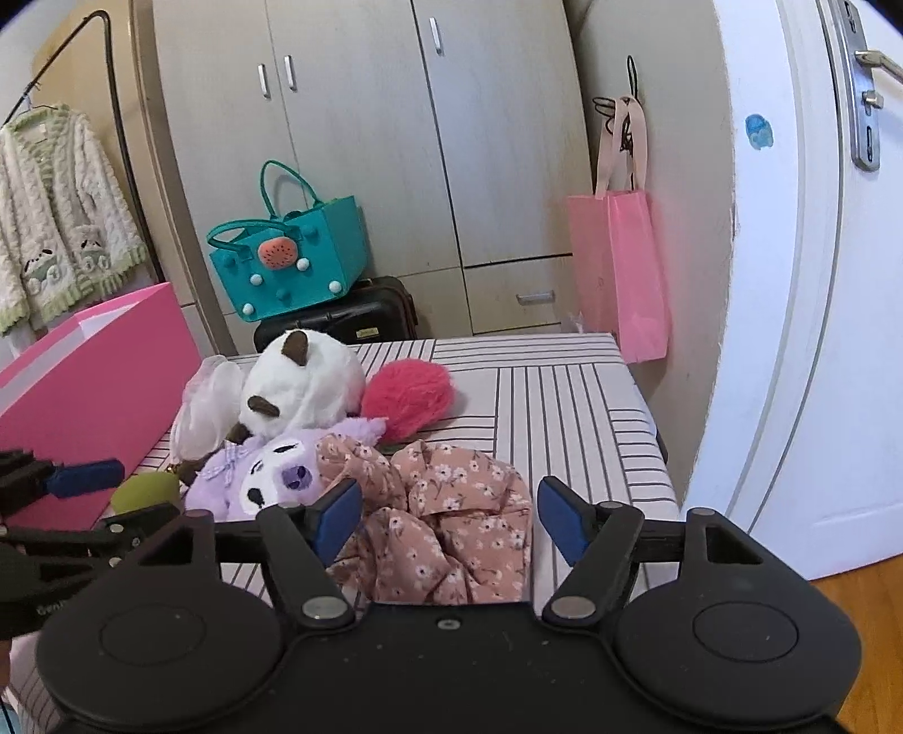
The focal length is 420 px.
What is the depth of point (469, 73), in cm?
75.9
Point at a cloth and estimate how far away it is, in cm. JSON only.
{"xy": [446, 531], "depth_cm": 16.2}
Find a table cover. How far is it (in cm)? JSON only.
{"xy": [565, 407], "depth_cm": 26.3}
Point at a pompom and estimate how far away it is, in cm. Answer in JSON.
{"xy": [408, 396], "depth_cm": 24.5}
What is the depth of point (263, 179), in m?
0.856
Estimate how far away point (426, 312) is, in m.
1.098
